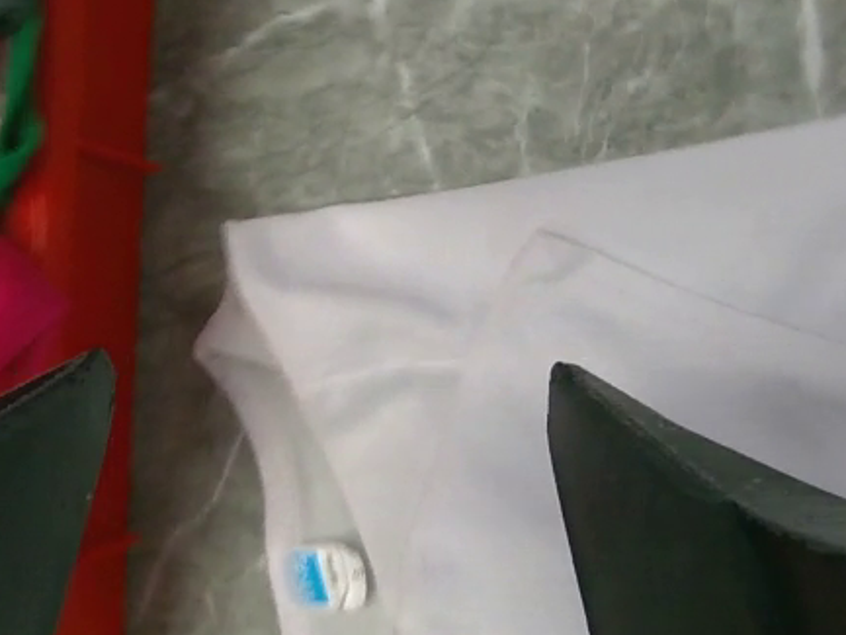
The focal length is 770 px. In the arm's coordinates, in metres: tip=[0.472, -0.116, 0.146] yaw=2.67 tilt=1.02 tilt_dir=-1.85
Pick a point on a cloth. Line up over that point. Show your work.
Cloth: pixel (780, 286)
Where the gripper would land: (452, 375)
Offset right in the picture ~ 0.103 m
Offset up in the picture ~ 0.028 m
Picture right, in the arm's axes = (cos(yaw), sin(yaw)) = (cos(2.67), sin(2.67)) = (-0.891, 0.454)
Picture up, in the arm's axes = (-sin(yaw), cos(yaw)) = (-0.454, -0.891)
Move = offset right * picture right + offset up * picture up = 0.103 * (-0.891, 0.454) + 0.028 * (-0.454, -0.891) = (-0.104, 0.022) m
Goal = tip + move = (0.472, -0.116) + (-0.104, 0.022) = (0.368, -0.094) m
Length of the move = sqrt((-0.104)**2 + 0.022**2) = 0.106 m
Already lined up (within 0.02 m)? 0.106 >= 0.02, so no
